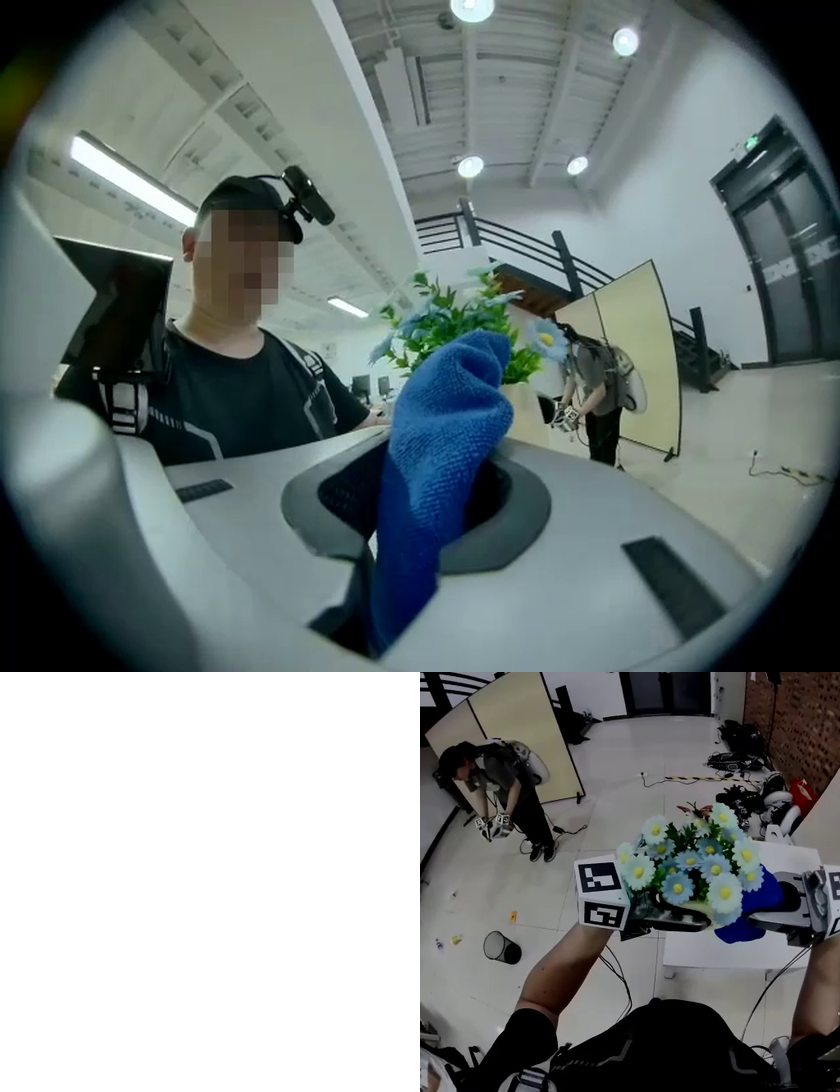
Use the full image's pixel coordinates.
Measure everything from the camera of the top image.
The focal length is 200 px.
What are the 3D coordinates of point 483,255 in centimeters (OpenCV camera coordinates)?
(109.8, -131.0, 317.7)

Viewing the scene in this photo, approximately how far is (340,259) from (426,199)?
391.6cm

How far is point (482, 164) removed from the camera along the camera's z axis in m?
3.381

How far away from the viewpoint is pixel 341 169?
39.44 inches

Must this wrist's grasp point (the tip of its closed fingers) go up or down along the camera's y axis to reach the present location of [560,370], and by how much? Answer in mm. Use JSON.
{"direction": "down", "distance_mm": 835}

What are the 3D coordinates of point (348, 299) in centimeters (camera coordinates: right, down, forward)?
(-156.5, -70.3, 419.4)

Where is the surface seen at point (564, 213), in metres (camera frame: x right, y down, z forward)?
(4.001, -3.291, 4.287)

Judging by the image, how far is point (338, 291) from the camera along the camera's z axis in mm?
3749

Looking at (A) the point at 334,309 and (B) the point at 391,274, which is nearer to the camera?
(B) the point at 391,274

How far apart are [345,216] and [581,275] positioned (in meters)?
4.184

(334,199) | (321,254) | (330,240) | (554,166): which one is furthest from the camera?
(554,166)

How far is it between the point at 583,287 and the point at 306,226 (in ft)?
15.111

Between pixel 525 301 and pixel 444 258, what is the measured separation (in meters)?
2.138

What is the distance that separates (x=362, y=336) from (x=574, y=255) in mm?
5739

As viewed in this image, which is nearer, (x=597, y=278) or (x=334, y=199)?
(x=334, y=199)

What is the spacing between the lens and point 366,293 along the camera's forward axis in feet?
13.207

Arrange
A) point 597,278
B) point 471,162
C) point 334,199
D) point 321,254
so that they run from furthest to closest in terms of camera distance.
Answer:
point 471,162, point 597,278, point 321,254, point 334,199

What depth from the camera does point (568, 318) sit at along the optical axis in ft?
8.485

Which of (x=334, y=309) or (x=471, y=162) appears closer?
(x=471, y=162)

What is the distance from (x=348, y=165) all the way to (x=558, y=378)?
506.5cm

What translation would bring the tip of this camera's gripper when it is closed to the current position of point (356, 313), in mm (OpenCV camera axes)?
(-1236, -422, 3681)

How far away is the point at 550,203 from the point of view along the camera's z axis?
4.405 metres

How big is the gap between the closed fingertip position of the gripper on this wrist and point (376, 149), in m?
1.410

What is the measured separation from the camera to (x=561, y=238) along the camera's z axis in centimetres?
304.4

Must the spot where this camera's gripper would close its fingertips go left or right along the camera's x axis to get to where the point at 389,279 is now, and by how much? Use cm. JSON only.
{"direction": "left", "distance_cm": 55.7}

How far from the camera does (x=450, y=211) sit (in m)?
4.865

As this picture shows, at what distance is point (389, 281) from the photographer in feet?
11.893
